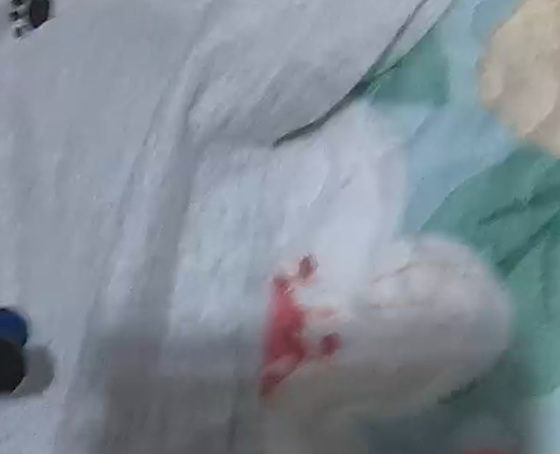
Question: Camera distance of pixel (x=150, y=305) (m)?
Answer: It's roughly 0.180 metres from the lens.

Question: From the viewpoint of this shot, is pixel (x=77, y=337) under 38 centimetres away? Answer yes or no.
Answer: Yes

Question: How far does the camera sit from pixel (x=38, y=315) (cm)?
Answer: 20.8 centimetres.

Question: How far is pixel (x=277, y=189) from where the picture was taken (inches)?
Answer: 6.8 inches from the camera.

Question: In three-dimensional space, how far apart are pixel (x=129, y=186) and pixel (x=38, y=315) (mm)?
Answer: Around 55 millimetres, point to point.

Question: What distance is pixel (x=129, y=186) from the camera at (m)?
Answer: 0.205 metres.

